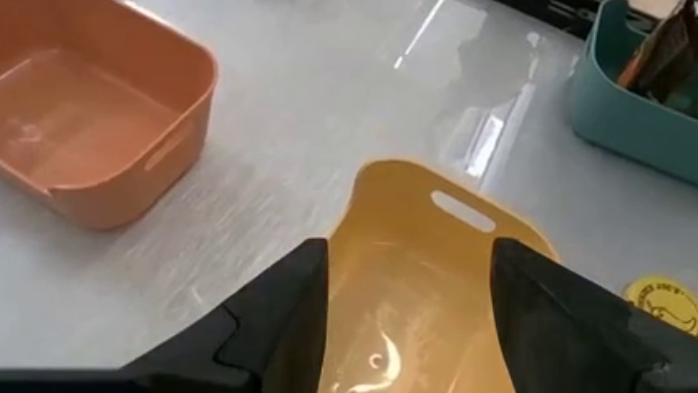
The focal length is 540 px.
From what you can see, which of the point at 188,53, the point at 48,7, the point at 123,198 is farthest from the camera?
the point at 48,7

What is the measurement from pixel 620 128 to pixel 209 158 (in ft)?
1.16

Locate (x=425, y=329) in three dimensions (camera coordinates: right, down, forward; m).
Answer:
(0.053, 0.092, 0.376)

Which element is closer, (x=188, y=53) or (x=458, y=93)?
(x=188, y=53)

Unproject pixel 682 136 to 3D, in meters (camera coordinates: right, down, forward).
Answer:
(0.282, -0.050, 0.441)

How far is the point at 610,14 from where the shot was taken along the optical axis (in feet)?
1.68

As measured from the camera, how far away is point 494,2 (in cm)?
60.5

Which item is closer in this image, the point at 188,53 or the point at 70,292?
the point at 70,292

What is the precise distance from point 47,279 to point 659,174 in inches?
20.23

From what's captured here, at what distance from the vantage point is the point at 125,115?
0.44m

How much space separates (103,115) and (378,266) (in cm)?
25.0

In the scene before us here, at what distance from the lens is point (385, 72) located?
1.695 ft

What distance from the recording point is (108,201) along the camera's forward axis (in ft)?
1.12

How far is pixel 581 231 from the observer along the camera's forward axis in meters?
0.45

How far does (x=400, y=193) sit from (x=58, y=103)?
28.6cm

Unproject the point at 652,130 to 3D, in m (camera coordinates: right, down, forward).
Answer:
(0.260, -0.057, 0.448)

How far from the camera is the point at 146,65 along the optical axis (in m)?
0.42

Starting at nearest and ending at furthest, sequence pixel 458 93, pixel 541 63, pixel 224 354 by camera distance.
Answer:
pixel 224 354 → pixel 458 93 → pixel 541 63

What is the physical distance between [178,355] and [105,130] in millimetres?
410

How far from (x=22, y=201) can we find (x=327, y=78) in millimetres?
265

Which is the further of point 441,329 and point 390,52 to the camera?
point 390,52

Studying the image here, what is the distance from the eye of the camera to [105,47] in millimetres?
434

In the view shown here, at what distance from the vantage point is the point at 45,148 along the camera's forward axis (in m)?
0.41
